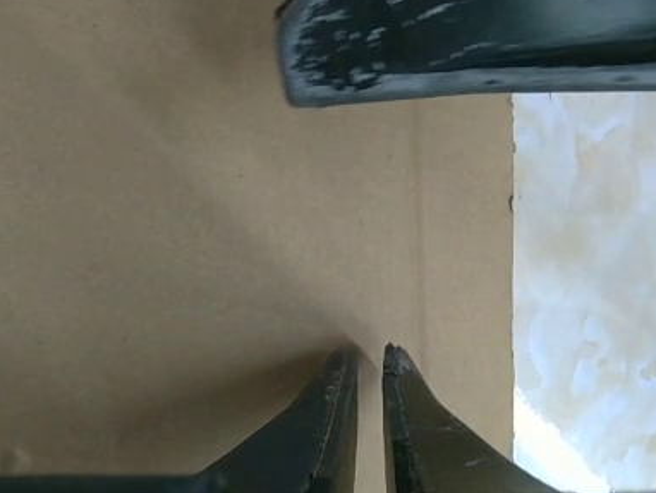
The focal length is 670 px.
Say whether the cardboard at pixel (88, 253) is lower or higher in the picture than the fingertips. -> higher
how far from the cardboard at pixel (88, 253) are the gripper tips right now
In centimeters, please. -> 6.2
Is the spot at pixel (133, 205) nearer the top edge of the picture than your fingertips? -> yes
